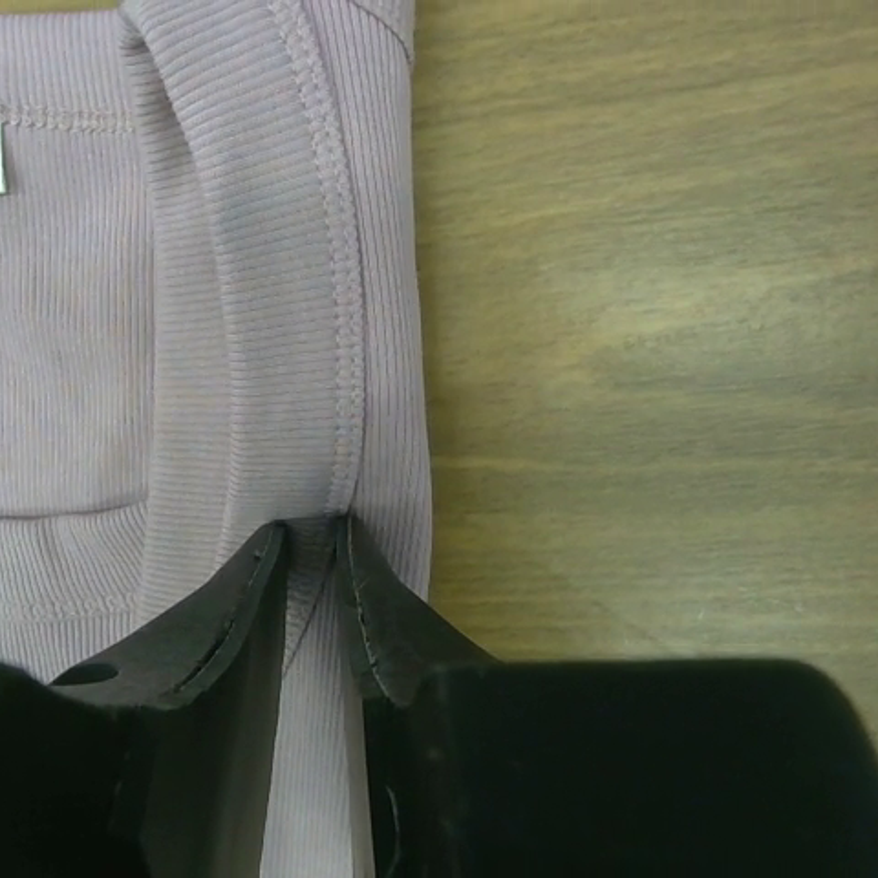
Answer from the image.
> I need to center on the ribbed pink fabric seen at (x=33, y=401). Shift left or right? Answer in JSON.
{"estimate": "left"}
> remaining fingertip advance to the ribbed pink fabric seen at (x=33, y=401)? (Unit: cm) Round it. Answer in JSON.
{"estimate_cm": 3}
